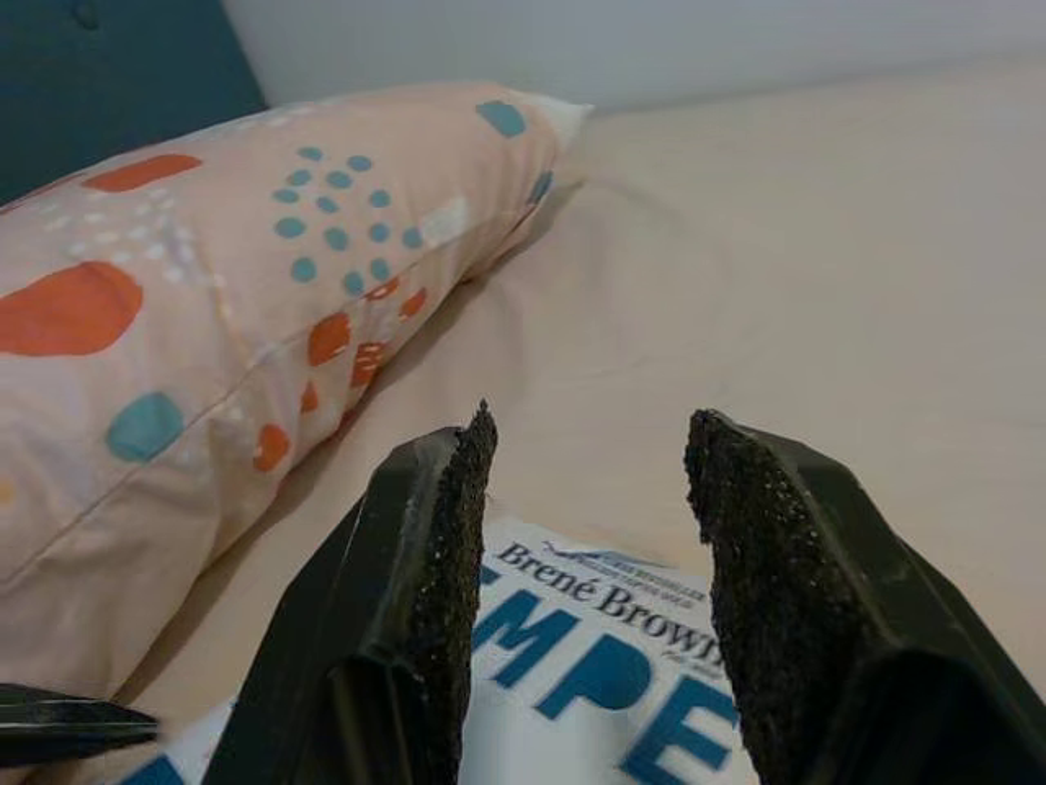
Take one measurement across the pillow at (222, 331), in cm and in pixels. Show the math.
Real size: about 20.6 cm
Opposite edges: (58, 184), (333, 431)
Apparent size = sqrt((333 - 58)^2 + (431 - 184)^2) = 370 px
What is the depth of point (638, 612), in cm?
25.4
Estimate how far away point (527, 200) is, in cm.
52.0
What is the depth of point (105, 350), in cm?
27.9
